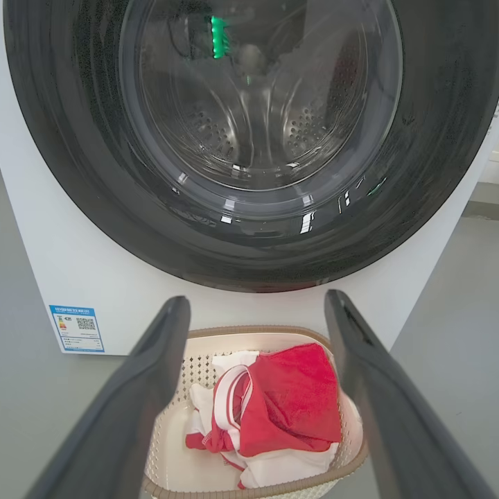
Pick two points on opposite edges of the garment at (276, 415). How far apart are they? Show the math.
Physical span ~ 20.7 cm
Endpoints: (188, 426), (337, 409)
Span in pixels = sqrt((337 - 188)**2 + (426 - 409)**2) = 150 px
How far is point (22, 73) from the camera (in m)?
0.293
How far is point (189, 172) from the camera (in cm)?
40.1
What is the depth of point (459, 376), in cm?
62.8
